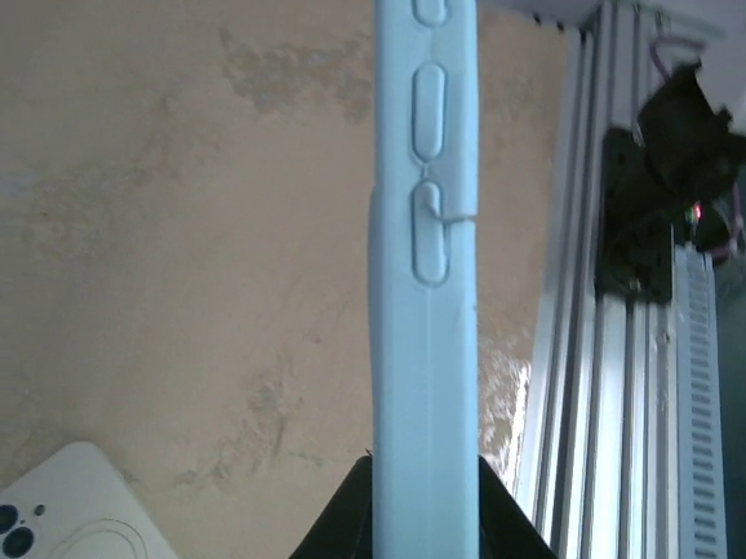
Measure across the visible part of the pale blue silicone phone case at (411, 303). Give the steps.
True size ≈ 1.1 cm
Endpoints: (369, 303), (475, 303)
Size in the image = 475 − 369 = 106 px
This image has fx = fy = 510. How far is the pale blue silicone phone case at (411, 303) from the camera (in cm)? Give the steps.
Depth = focal length × true size / size in the image = 510 × 1.1 / 106 = 5.3 cm
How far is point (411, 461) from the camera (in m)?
0.05
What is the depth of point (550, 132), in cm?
52.1
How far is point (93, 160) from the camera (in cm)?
41.5
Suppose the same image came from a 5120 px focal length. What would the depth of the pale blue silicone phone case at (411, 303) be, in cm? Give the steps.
Depth = focal length × true size / size in the image = 5120 × 1.1 / 106 = 53.1 cm
